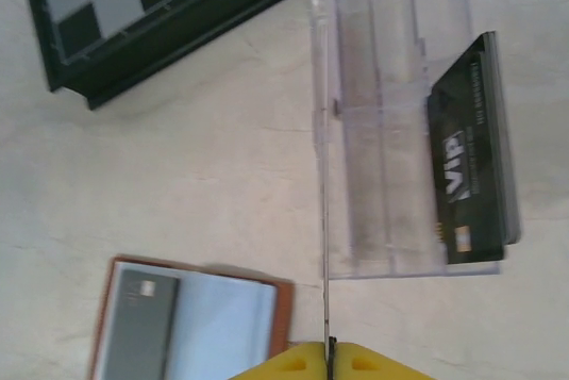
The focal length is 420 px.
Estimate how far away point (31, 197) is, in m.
0.38
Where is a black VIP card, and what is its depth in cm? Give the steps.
Location: (472, 155)
Edges: (459, 56), (482, 262)
Size in pixels = √((482 − 459)² + (262 − 56)²) = 207 px
True size ≈ 9.1 cm
Distance = focal length × true size ÷ size in pixels = 420 × 9.1 ÷ 207 = 18.5 cm
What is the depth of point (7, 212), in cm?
38.3
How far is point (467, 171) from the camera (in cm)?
17.9
